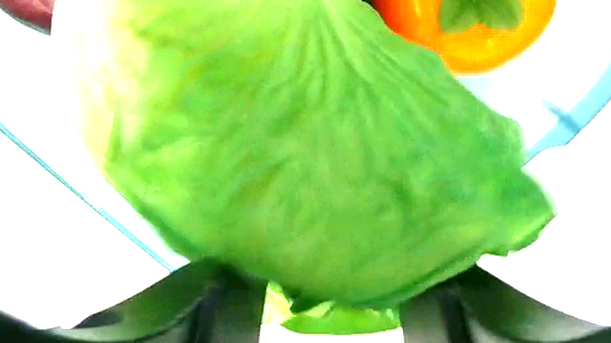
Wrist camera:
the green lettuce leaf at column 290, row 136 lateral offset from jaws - left by 7 millimetres
